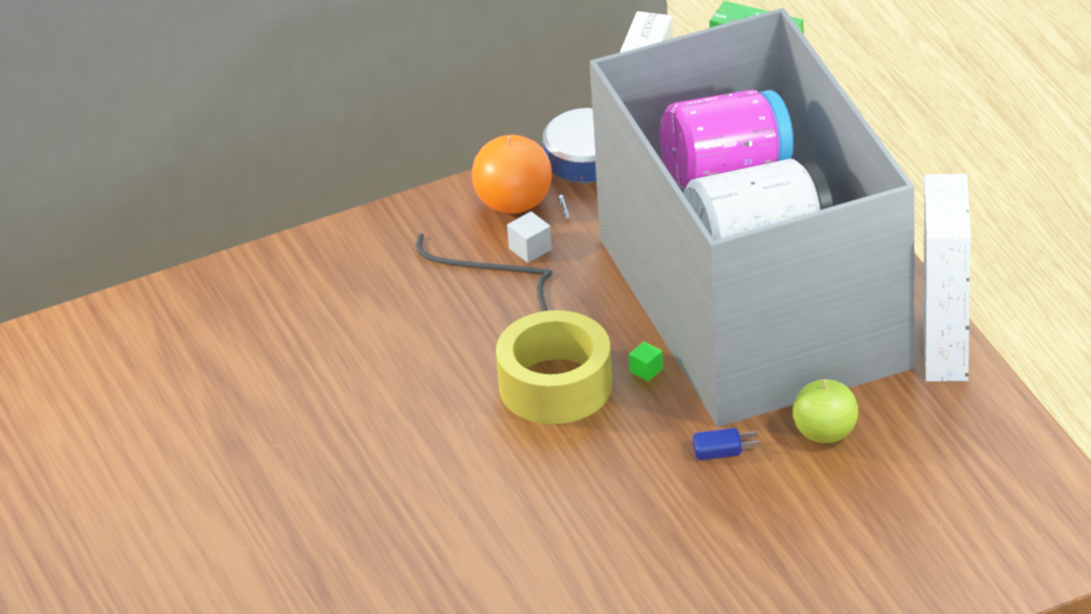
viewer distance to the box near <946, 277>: 3.9 m
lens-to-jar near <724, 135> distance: 4.0 m
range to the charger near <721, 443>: 3.9 m
